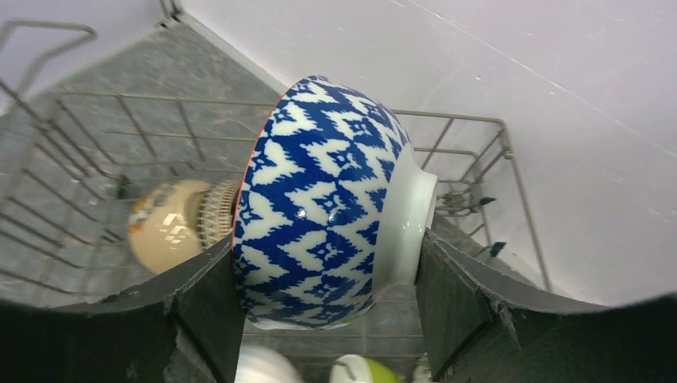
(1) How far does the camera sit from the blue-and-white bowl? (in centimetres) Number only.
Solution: 10.6
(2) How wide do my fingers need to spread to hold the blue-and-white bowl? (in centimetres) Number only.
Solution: 6.6
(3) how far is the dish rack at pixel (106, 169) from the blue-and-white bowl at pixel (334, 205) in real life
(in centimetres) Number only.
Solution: 51.9
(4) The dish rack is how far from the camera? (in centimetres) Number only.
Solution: 50.0
